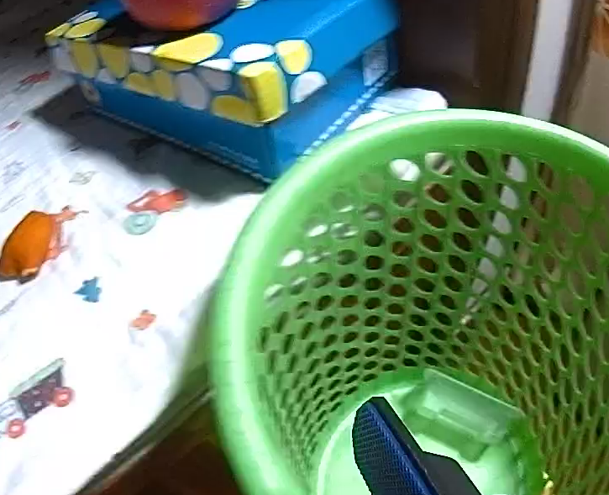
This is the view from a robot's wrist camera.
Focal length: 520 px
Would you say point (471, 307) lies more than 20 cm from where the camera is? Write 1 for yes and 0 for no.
1
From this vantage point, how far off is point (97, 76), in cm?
About 34.2 cm from the camera.
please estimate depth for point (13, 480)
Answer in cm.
Close to 19.9 cm.
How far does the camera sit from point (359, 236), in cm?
About 30.4 cm.
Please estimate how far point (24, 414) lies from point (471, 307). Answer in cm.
Somewhere around 30.9 cm.
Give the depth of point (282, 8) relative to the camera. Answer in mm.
It's 310 mm away.
